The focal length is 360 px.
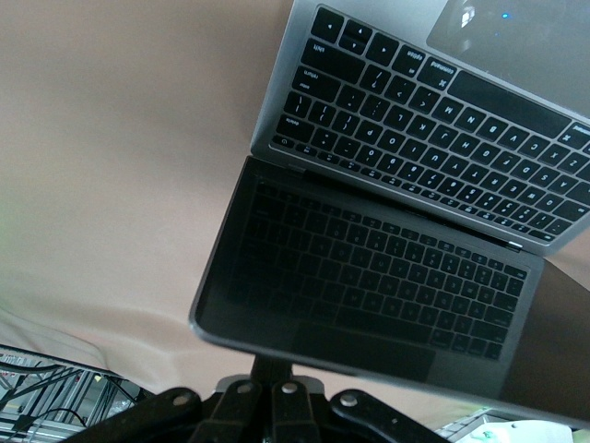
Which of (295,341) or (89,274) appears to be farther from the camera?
(89,274)

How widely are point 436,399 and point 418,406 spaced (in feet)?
0.135

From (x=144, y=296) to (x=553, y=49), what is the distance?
457mm

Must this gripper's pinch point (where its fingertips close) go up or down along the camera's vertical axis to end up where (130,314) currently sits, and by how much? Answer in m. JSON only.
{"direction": "down", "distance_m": 0.055}

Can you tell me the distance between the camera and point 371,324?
0.183 metres

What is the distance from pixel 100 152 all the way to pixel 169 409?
0.263 m

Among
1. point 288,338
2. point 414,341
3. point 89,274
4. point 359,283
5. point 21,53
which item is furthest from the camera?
point 89,274

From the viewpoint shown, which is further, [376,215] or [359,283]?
[376,215]

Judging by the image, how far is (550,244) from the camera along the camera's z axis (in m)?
0.332

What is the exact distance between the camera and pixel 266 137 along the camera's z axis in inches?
10.86

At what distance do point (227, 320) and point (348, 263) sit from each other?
0.309 ft

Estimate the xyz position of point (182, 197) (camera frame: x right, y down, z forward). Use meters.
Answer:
(-0.106, -0.026, 0.328)

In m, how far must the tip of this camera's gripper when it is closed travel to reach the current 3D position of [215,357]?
0.406

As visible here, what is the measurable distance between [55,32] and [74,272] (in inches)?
10.88

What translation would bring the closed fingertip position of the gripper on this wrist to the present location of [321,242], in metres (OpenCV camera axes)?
(0.025, -0.052, 0.063)

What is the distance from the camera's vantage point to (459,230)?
0.328m

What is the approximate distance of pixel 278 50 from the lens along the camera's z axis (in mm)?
233

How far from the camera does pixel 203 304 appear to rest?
15.0cm

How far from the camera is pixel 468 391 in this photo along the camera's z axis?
17.1 centimetres

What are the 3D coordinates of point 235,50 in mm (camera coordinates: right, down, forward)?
(-42, -118, 239)

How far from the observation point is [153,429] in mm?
97

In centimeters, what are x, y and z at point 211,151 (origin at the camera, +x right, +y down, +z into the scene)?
(-7.1, -6.1, 29.4)

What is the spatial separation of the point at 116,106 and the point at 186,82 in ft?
0.205

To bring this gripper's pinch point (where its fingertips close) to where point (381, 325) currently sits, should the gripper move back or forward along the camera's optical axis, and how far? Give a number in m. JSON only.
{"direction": "forward", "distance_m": 0.021}

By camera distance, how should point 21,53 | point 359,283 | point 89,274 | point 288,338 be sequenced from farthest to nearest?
point 89,274
point 21,53
point 359,283
point 288,338

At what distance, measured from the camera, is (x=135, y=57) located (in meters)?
0.246
